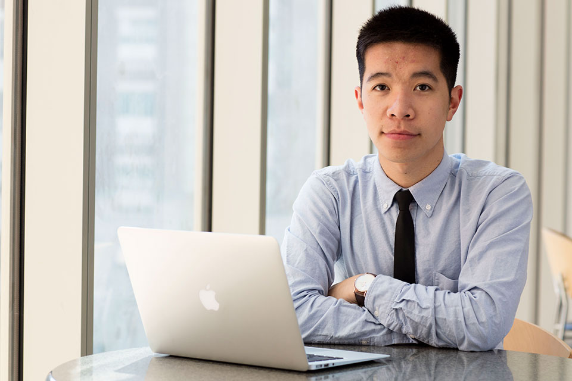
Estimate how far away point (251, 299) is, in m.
1.646
